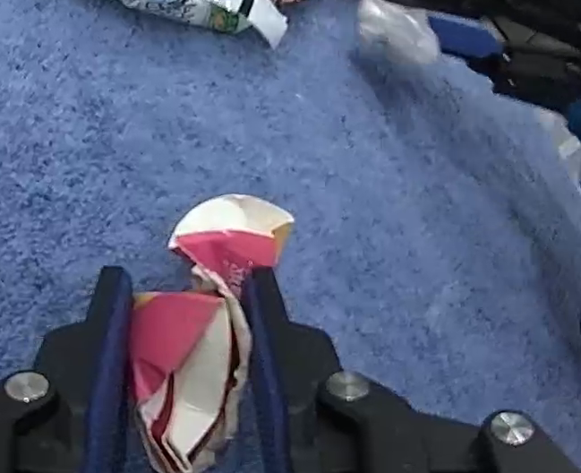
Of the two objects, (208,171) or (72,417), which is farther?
(208,171)

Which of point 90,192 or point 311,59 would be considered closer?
point 90,192

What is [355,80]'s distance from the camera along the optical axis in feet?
0.840

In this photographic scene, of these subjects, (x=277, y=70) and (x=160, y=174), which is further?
(x=277, y=70)

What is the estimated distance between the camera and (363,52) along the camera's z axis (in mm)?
277

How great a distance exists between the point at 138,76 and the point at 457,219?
15.1 cm

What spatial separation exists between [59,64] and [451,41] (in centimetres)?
18.3

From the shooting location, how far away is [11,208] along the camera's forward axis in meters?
0.130

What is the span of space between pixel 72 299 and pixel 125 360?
0.028 meters

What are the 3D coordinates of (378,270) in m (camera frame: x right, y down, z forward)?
(0.032, 0.013, 0.196)

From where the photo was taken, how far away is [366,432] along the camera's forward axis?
0.078 metres

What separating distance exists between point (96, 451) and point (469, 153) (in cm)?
25.3

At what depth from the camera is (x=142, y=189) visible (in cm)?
15.7

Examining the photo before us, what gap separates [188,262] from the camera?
13.8 cm

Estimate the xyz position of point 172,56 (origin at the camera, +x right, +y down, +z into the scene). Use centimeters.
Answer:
(-4.3, -6.6, 19.3)

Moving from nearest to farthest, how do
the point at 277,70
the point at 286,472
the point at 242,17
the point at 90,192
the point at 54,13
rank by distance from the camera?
the point at 286,472, the point at 90,192, the point at 54,13, the point at 242,17, the point at 277,70

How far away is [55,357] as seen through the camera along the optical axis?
0.088m

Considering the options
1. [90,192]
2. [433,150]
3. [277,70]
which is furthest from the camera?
[433,150]

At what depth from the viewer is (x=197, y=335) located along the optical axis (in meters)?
0.116

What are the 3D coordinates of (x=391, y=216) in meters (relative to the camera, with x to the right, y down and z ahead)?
(0.040, -0.007, 0.217)

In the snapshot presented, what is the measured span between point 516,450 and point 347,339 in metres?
0.100

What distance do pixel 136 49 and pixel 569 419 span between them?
0.800 ft

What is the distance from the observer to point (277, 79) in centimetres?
22.2
